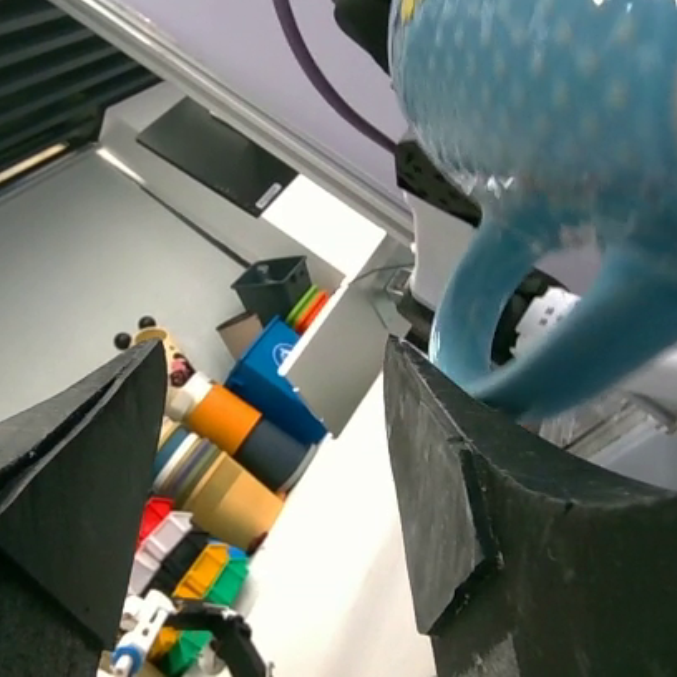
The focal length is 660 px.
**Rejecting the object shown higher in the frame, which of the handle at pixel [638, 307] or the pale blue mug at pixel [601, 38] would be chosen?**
The handle

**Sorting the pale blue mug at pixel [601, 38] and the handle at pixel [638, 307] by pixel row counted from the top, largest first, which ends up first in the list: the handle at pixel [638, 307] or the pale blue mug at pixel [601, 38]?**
The handle

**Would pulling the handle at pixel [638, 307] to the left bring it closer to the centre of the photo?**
Yes

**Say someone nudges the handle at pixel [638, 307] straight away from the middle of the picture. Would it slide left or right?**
Right

